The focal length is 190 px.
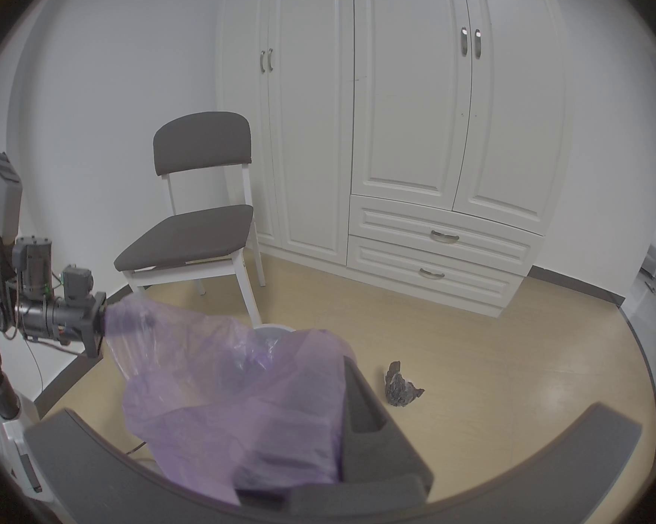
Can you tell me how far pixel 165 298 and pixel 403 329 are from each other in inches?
46.60

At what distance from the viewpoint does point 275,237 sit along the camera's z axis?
1.09 metres

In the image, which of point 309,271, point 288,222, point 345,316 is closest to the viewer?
point 345,316

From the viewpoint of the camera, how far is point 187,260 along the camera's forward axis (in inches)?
15.39

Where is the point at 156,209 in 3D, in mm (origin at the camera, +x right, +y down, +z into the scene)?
(-983, -295, 852)

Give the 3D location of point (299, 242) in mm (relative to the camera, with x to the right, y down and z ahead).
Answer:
(-154, -104, 1028)

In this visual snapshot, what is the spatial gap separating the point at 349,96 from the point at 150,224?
1.19 meters

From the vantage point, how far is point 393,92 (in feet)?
1.63

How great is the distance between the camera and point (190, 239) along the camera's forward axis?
0.44 m

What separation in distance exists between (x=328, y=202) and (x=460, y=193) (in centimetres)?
53.2

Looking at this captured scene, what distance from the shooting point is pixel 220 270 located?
0.46 metres

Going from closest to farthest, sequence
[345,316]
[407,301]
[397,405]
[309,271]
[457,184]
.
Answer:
1. [397,405]
2. [457,184]
3. [345,316]
4. [407,301]
5. [309,271]

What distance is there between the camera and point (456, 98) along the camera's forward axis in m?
0.42

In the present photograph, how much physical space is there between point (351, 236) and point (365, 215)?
0.12m

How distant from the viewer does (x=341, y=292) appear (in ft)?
3.04

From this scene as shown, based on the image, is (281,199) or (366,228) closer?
(366,228)

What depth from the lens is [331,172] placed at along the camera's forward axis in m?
0.75

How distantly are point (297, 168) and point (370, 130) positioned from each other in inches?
14.14

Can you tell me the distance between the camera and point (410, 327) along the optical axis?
73.9cm

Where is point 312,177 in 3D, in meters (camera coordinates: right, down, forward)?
(-0.067, -0.366, 0.798)

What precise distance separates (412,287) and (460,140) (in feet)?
2.10

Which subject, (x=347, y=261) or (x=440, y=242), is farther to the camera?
(x=347, y=261)

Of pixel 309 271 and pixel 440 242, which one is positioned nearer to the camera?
pixel 440 242
